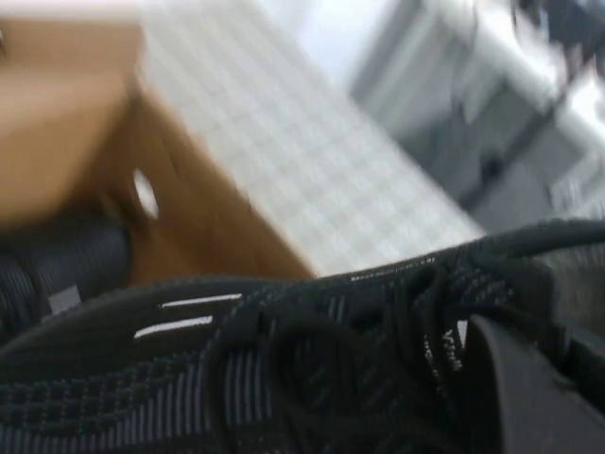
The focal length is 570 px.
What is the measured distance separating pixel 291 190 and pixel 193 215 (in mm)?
176

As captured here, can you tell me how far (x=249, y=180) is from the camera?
569mm

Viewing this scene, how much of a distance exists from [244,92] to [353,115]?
0.493ft

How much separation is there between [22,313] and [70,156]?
0.11 metres

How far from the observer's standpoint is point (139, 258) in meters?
0.46

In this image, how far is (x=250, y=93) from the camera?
66.5 cm

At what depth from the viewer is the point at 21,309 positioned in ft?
1.18

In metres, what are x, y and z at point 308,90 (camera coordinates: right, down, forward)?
(0.012, -0.183, 0.724)

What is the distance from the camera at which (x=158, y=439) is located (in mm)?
72

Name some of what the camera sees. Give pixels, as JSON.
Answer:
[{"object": "sneaker", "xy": [235, 378]}, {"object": "box wall", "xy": [58, 141]}]

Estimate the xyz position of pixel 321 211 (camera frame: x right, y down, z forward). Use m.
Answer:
(0.024, -0.024, 0.586)

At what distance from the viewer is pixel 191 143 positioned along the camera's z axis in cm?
40.6

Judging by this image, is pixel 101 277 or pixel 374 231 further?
pixel 374 231

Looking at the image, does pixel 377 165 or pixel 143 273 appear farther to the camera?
pixel 377 165

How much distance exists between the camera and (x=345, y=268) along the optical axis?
0.55 m

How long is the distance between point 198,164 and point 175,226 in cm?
6.4

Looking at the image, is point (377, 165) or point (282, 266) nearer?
point (282, 266)

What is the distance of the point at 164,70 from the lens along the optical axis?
2.049 feet
